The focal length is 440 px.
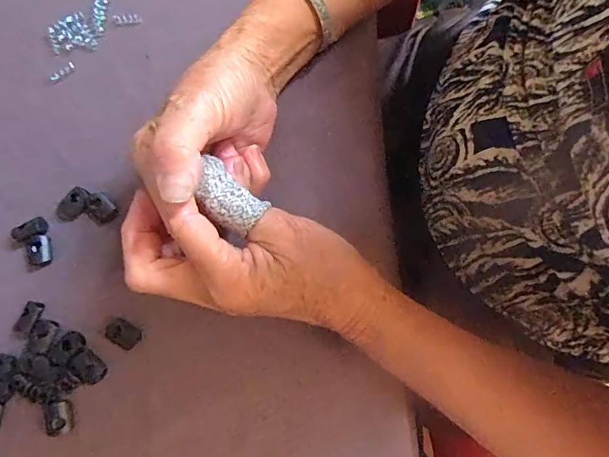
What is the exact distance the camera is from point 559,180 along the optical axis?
0.242m

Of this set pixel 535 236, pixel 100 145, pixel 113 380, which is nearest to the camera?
pixel 535 236

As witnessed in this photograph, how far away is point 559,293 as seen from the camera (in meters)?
0.278

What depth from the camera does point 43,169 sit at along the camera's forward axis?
0.334 m

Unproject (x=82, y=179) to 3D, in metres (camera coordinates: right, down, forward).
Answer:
(-0.155, -0.035, 0.328)

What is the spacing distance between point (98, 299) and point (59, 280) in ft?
0.101

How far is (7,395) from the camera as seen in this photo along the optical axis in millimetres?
301

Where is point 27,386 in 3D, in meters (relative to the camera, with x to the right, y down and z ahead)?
(-0.175, 0.101, 0.300)

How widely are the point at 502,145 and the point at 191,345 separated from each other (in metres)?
0.243

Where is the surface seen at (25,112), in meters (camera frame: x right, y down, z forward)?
(-0.202, -0.085, 0.343)

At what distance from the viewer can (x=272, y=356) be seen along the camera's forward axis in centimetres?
29.1

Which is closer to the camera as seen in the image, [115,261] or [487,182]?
[487,182]

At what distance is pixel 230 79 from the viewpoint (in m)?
0.243

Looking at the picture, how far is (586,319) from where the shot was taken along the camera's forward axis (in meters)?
0.283

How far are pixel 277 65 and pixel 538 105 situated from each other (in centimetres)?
16.1

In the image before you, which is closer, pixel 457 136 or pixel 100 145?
pixel 457 136

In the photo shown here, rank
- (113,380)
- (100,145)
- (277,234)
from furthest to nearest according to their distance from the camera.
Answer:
(100,145), (113,380), (277,234)

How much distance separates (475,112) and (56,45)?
311mm

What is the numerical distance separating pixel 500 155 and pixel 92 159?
283mm

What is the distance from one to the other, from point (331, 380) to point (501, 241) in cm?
14.5

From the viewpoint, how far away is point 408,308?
9.58 inches

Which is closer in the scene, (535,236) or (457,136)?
(535,236)

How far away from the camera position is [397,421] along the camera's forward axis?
271 millimetres
